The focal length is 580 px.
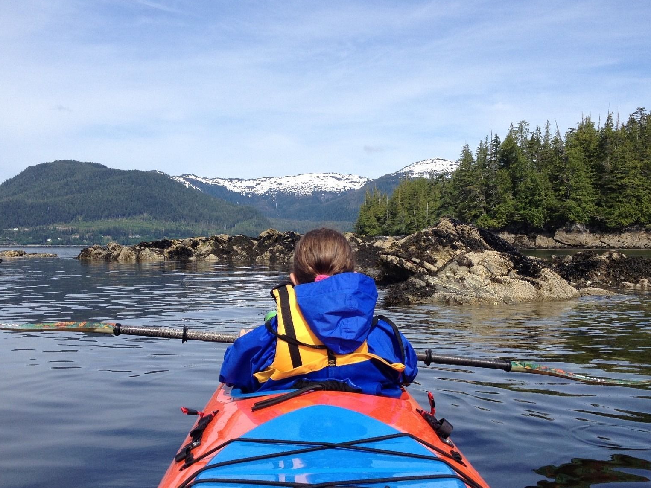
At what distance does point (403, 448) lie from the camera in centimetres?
293

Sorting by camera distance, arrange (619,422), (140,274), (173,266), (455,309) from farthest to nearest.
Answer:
(173,266)
(140,274)
(455,309)
(619,422)

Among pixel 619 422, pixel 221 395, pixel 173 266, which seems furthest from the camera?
pixel 173 266

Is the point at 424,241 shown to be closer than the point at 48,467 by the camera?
No

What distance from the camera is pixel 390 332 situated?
12.6 feet

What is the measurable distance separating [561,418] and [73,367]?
6849mm

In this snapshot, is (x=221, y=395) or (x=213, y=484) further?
(x=221, y=395)

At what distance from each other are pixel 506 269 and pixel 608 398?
1076 cm

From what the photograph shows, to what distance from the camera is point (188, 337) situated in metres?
6.39

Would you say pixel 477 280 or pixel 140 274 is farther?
pixel 140 274

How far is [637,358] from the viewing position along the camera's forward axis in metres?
9.09

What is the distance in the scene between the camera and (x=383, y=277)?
2153cm

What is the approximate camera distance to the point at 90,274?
104 ft

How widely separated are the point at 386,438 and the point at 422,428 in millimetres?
498

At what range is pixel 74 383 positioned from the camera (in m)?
7.82

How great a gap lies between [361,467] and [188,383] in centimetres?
561

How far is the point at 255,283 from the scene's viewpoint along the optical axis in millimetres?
24362

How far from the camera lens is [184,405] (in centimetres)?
679

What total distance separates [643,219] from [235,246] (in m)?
59.1

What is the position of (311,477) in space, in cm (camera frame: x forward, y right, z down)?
(253, -6, 102)

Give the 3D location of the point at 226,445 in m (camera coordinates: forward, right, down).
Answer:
(3.02, -0.51, 1.05)

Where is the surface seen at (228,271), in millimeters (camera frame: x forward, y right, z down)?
(33533, -5567, 1570)

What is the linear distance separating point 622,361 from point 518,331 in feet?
9.07
